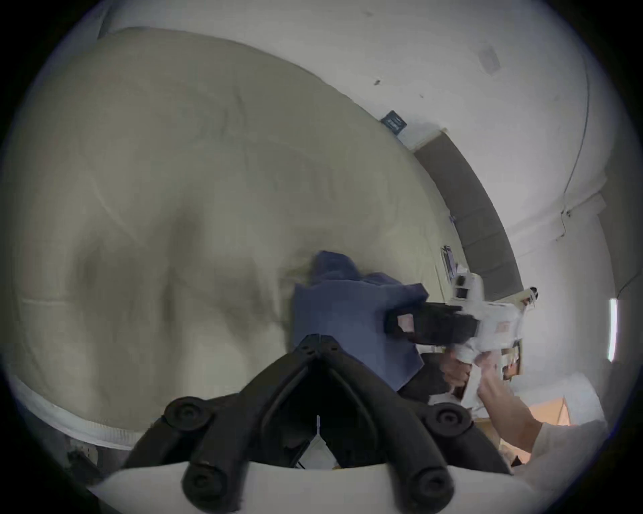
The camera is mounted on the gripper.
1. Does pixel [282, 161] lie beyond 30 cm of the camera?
nope
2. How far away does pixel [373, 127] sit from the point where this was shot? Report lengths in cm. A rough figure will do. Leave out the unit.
71
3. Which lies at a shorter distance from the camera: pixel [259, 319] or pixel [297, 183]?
pixel [259, 319]
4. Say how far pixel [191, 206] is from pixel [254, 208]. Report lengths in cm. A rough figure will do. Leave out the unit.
7
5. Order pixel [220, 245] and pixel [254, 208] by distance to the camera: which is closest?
pixel [220, 245]
